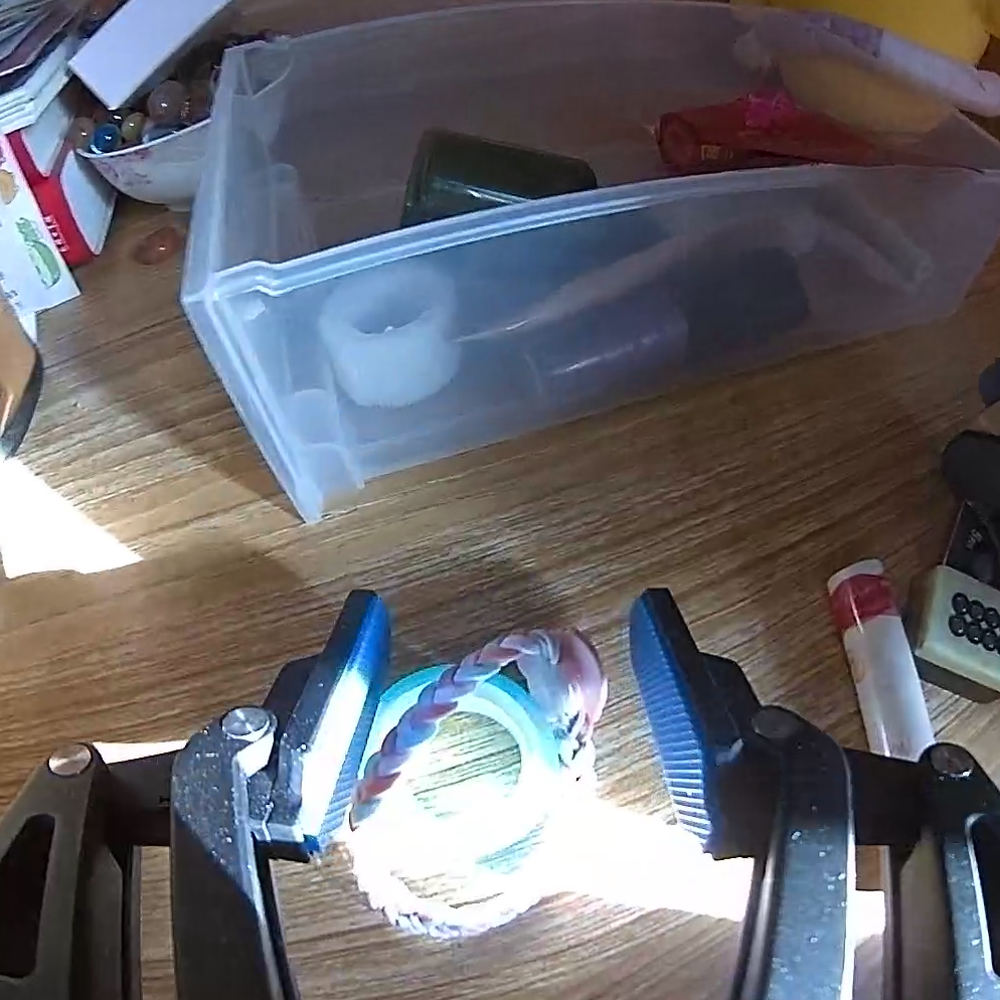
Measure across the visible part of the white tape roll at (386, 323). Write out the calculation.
Real size ≈ 2.6 cm
Edge pixels: (328, 352), (453, 322)
Size in the image = √((453 − 328)² + (352 − 322)²) = 129 px
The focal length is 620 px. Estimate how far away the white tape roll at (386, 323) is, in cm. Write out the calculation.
Distance = focal length × real size / size in the image = 620 × 2.6 / 129 = 12.5 cm
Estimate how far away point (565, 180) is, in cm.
17.4
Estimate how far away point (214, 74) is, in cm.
20.5
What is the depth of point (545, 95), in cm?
23.8
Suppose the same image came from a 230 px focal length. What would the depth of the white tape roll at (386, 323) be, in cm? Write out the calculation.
Distance = focal length × real size / size in the image = 230 × 2.6 / 129 = 4.6 cm
